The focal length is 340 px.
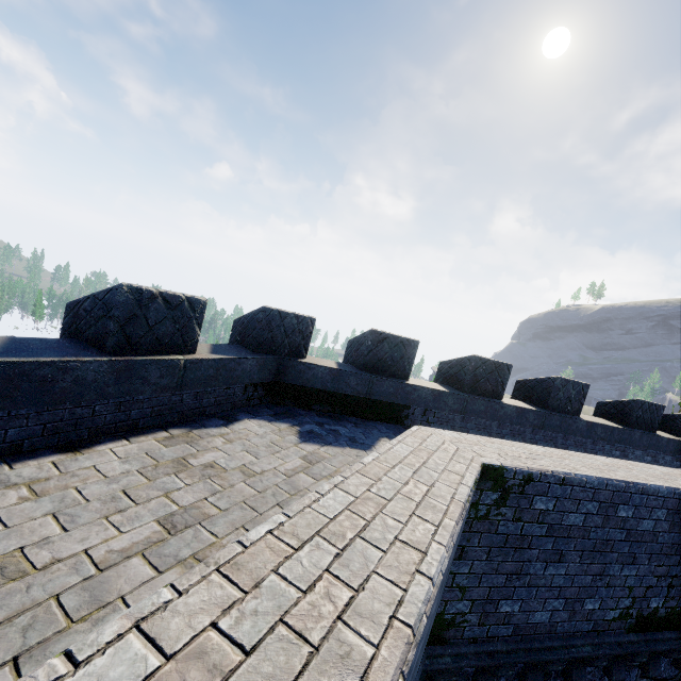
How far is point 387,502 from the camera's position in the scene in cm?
258

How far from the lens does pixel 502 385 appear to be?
9.35m

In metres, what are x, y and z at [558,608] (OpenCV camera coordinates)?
(3.11, 3.83, 4.87)

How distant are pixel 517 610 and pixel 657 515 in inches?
104

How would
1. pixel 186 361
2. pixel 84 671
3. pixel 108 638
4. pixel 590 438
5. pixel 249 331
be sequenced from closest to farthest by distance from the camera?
1. pixel 84 671
2. pixel 108 638
3. pixel 186 361
4. pixel 249 331
5. pixel 590 438

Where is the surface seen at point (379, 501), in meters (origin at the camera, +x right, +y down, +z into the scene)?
(0.29, 1.21, 2.56)

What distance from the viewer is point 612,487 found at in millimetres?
4773

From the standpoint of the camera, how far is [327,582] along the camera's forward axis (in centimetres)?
169

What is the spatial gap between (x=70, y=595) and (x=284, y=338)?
531 cm

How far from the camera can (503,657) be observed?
4.87m

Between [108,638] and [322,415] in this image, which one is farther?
[322,415]

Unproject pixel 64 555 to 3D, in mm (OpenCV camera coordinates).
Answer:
(-2113, 1649, 2605)

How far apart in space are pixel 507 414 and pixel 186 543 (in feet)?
27.8

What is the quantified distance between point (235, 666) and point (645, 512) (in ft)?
21.0

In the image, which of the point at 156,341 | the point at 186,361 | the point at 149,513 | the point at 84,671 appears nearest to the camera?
the point at 84,671

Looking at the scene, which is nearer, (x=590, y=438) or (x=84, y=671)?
(x=84, y=671)

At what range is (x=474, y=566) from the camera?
4293mm

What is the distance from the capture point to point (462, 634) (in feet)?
14.5

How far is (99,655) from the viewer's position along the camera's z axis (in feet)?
3.74

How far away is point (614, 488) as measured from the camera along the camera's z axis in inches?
189

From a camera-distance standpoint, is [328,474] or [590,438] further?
[590,438]

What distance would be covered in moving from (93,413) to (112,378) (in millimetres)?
465

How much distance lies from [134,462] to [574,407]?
11.3 m
